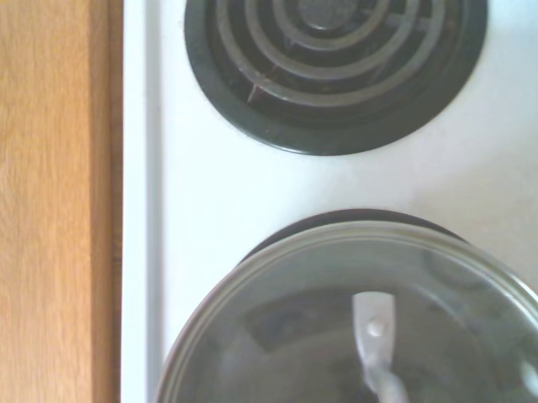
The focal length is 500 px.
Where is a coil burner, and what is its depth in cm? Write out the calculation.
Pixel: (336, 68)
Endpoints: (196, 77), (467, 77)
Size in pixels = 467 - 196 = 271 px
Physical size ≈ 17.0 cm
Distance from the camera = focal length * physical size / size in pixels = 500 * 17.0 / 271 = 31.4 cm
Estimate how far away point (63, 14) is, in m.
0.342
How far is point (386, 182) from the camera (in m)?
0.310
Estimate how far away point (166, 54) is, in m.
0.334
